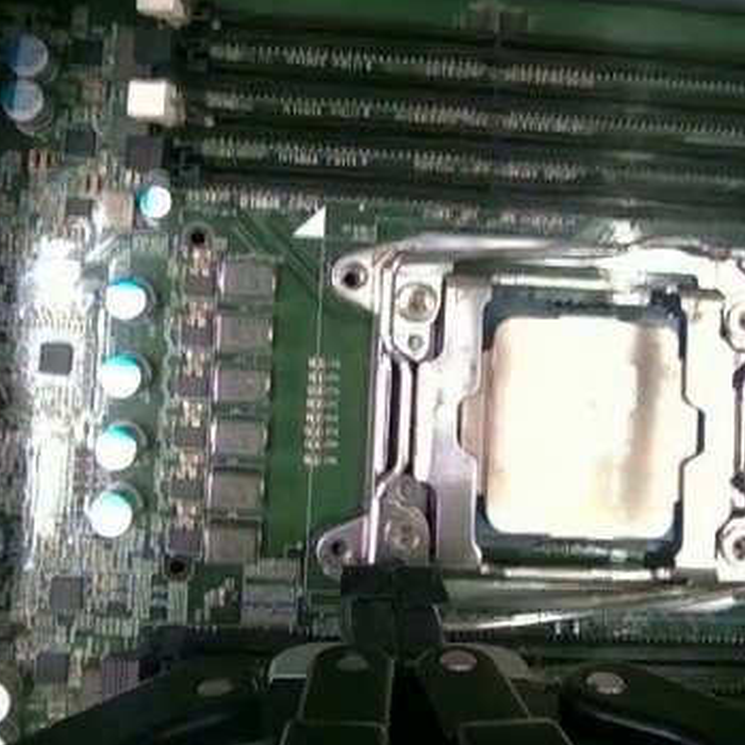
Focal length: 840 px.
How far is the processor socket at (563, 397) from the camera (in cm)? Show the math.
Real span: about 7.7 cm
Opposite edges: (556, 616), (569, 243)
Apparent span = sqrt((569 - 556)^2 + (616 - 243)^2) = 373 px
Distance from the camera = focal length * real span / apparent span = 840 * 7.7 / 373 = 17.3 cm
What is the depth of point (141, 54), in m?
0.159
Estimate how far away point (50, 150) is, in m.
0.174
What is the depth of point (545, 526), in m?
0.169
